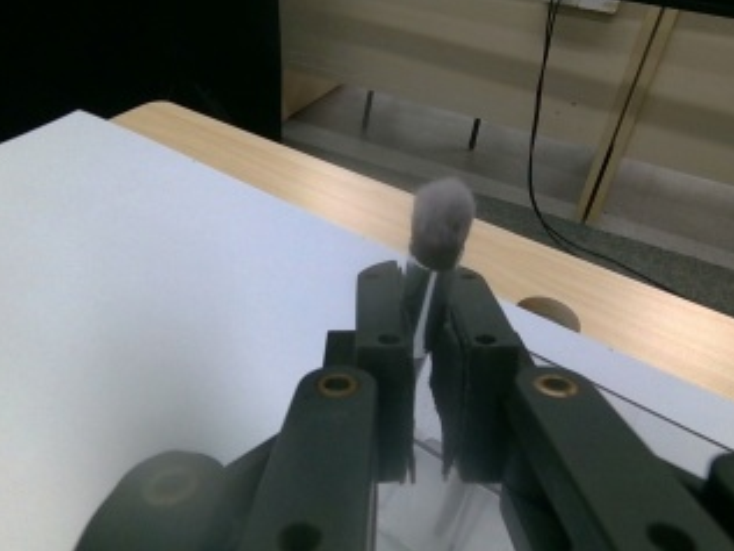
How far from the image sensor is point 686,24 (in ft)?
3.66

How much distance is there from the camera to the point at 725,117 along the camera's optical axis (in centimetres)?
118.3

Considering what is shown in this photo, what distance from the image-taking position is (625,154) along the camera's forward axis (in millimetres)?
1357

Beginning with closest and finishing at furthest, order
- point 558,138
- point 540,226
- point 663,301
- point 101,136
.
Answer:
point 663,301 → point 101,136 → point 558,138 → point 540,226

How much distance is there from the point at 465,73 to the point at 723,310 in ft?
3.14

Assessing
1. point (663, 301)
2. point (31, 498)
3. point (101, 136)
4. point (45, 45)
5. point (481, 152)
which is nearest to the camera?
point (31, 498)

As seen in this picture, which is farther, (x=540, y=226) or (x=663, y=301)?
(x=540, y=226)

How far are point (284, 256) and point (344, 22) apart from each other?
137.8 centimetres

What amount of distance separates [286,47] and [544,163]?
100.0cm

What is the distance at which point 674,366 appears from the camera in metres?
0.34

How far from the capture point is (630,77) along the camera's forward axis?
1228 millimetres

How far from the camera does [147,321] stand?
34.6cm

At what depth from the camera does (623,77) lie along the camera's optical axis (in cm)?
123.7

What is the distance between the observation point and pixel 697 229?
1553 millimetres

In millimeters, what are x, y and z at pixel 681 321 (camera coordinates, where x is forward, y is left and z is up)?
(375, -236, -35)

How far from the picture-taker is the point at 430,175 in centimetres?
175.1

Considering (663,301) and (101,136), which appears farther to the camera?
(101,136)

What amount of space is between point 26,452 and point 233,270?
170 millimetres

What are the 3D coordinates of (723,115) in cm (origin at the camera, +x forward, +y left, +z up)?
(118.1, -84.7, 38.1)

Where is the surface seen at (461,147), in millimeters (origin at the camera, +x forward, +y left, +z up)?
(1872, -350, 476)

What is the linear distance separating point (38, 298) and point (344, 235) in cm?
22.9

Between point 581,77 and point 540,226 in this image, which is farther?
point 540,226

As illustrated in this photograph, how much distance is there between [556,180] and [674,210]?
0.38 metres
